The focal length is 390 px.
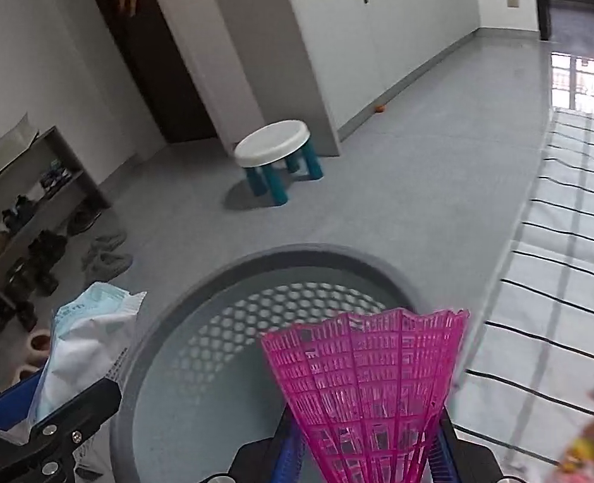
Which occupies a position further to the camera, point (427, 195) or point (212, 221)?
point (212, 221)

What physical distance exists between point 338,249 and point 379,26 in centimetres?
154.1

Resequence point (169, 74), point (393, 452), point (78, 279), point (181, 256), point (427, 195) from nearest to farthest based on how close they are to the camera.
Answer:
point (393, 452) < point (427, 195) < point (181, 256) < point (78, 279) < point (169, 74)

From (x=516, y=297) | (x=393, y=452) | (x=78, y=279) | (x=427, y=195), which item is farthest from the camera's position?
(x=78, y=279)

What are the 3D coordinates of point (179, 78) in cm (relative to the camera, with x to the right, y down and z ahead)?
(-67.9, -93.5, 200.1)

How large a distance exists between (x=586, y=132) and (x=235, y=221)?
3.709ft

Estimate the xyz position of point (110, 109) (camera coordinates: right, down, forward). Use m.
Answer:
(-1.191, -0.884, 2.179)

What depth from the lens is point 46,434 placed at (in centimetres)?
11.8

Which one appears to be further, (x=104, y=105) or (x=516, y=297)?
(x=104, y=105)

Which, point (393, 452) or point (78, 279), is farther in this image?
point (78, 279)

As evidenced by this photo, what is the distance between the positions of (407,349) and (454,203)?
3.468 feet

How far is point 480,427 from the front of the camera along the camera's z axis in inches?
7.34

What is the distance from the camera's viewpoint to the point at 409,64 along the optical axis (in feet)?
5.788

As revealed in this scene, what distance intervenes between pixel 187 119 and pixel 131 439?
87.32 inches

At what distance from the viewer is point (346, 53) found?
136.9cm

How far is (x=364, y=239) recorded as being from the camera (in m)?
1.047

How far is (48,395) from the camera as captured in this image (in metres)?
0.144

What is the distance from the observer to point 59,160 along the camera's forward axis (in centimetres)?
185.7

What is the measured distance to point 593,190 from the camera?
299 mm

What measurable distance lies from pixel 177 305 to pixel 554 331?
1.004 feet

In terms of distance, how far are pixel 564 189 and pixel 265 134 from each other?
3.689 ft

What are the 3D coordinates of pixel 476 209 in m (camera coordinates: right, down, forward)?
(0.491, -0.105, 1.003)

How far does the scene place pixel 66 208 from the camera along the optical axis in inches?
82.22
